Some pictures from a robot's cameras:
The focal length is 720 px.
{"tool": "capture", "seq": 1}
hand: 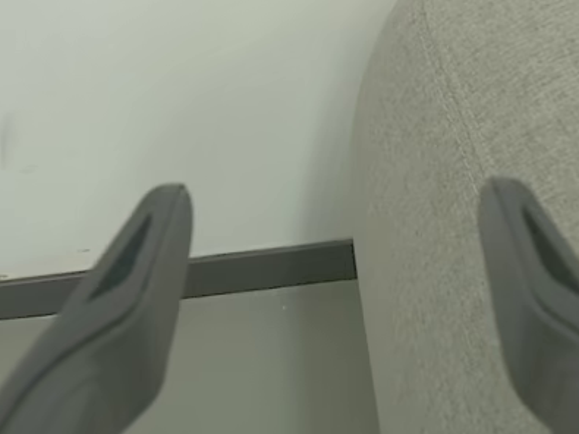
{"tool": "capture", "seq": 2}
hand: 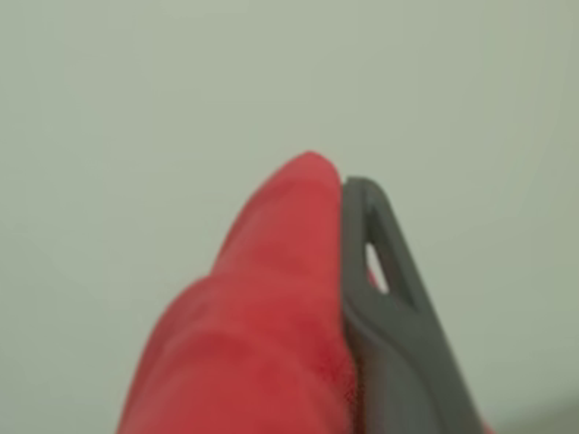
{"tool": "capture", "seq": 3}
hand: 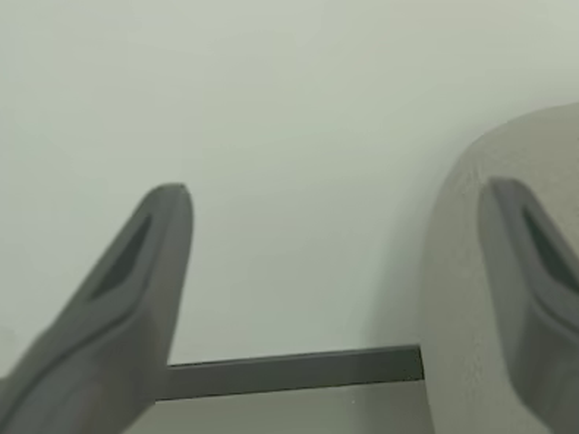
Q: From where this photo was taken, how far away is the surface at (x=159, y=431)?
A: 72.5cm
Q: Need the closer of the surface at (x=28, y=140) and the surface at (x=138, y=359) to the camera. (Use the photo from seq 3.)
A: The surface at (x=138, y=359)
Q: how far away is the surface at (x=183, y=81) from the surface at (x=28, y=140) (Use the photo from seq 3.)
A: 14.2cm
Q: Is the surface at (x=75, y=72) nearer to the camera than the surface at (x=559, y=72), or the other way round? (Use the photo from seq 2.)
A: The surface at (x=75, y=72)
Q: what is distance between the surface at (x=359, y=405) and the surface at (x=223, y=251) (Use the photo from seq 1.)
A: 15.5cm
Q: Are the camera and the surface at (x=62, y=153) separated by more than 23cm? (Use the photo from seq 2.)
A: Yes
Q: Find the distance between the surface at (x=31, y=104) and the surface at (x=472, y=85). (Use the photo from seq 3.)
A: 34.1cm
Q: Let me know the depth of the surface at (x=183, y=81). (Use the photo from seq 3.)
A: 55.3cm
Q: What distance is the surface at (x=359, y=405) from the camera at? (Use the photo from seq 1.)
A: 52.8cm
